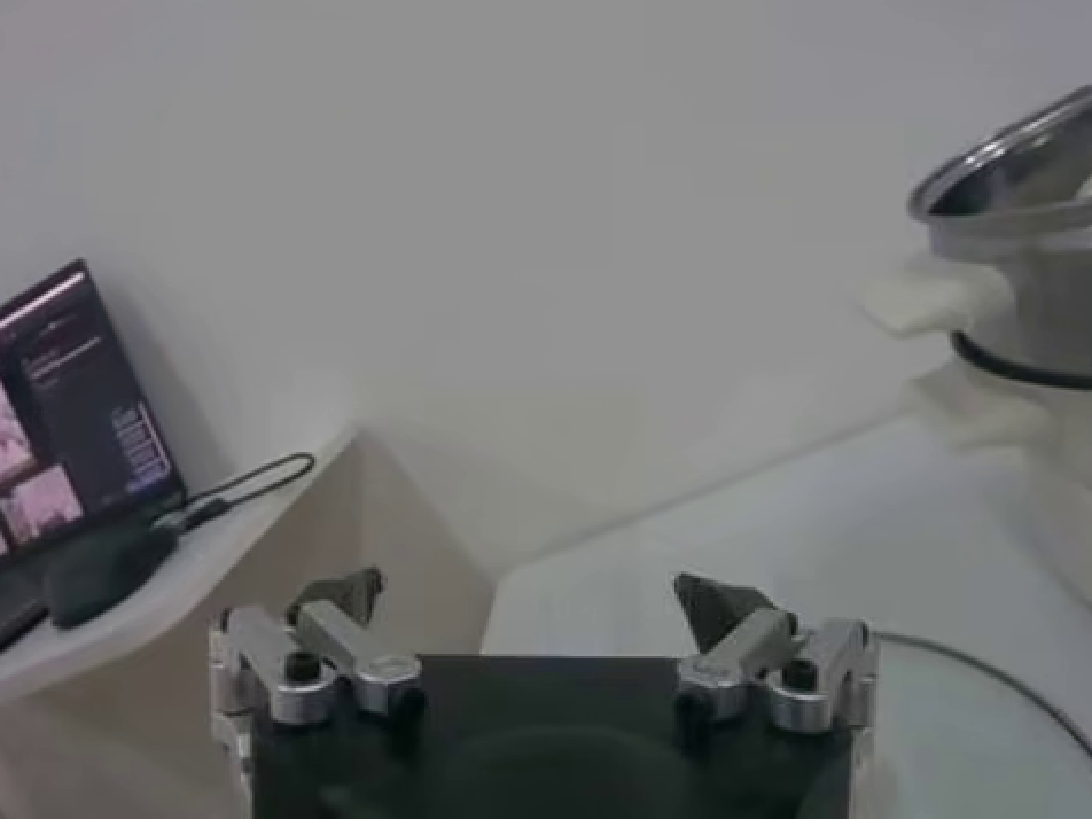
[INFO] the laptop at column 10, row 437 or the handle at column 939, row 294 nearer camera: The handle
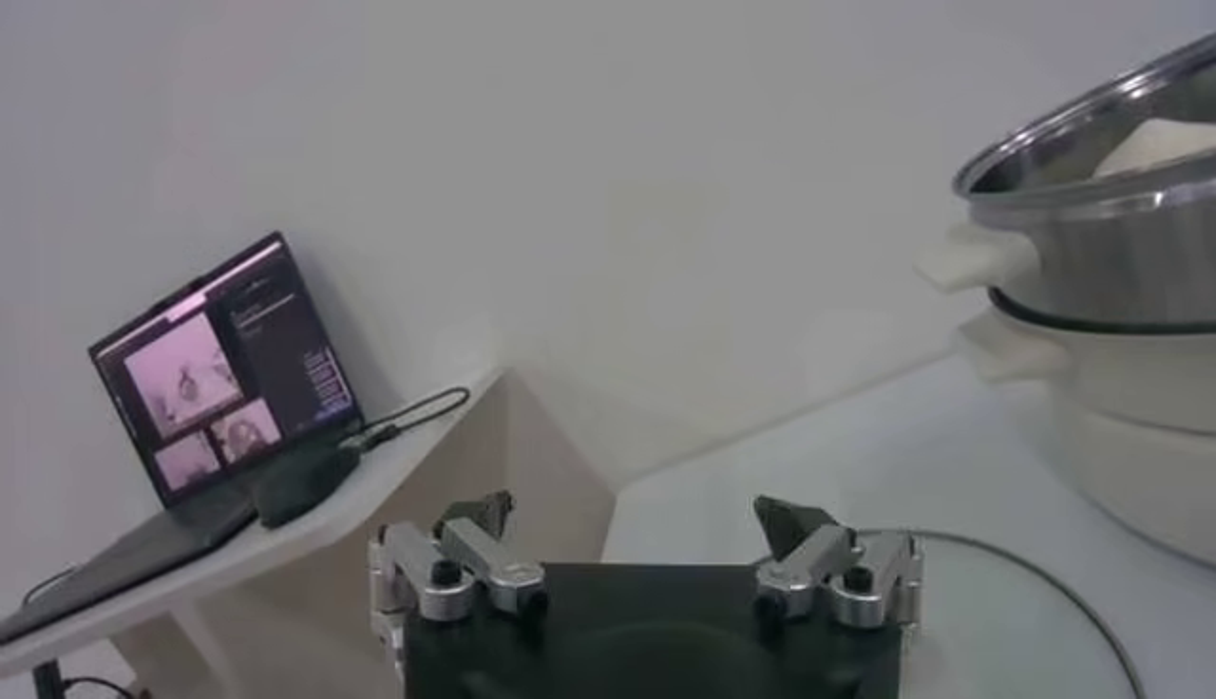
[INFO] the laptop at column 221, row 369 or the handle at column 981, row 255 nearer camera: The handle
